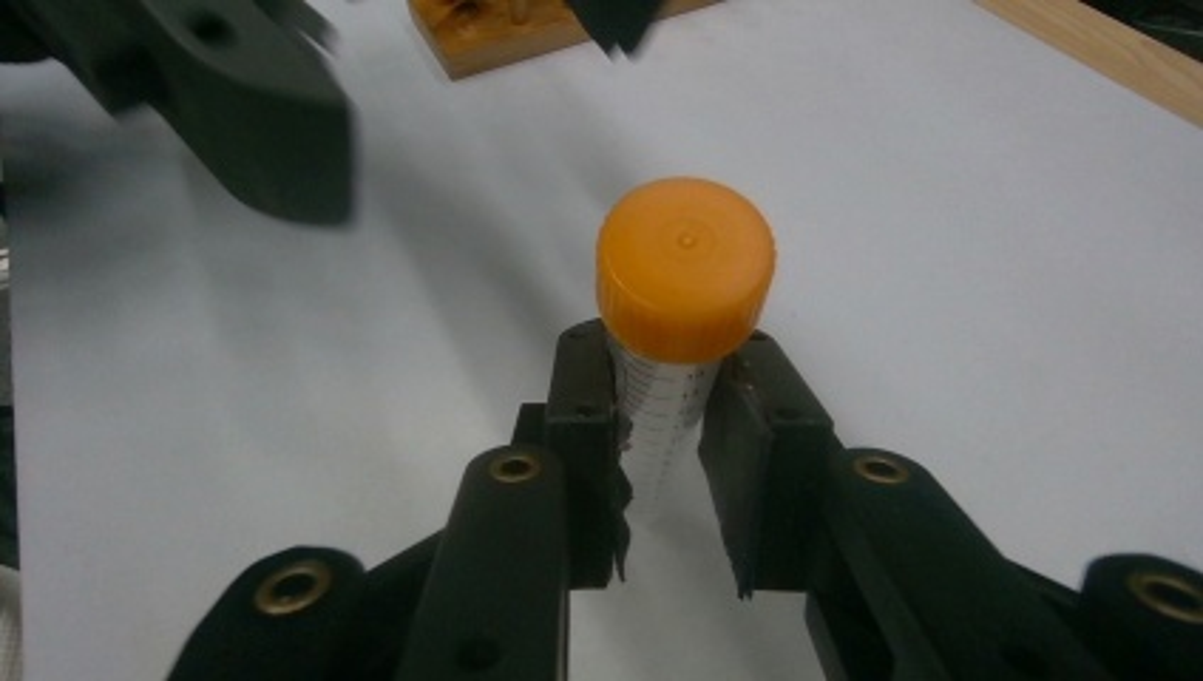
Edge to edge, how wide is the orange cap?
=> about 1.6 cm
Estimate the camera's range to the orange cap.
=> about 5.7 cm
